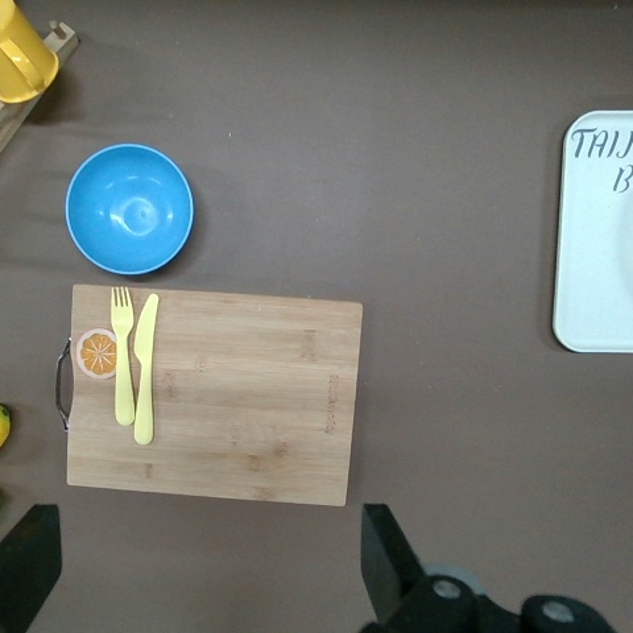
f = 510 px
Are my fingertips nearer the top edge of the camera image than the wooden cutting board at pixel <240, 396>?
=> No.
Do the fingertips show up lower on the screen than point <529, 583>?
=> No.
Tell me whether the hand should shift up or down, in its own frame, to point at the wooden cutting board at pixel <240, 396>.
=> The gripper should go down.
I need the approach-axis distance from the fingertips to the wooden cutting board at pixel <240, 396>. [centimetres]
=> Estimated 41.5 centimetres.
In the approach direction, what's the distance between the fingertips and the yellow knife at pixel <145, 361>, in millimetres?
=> 415 millimetres ahead.
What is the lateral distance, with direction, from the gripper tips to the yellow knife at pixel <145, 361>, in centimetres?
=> Probably 10.2 centimetres to the left.
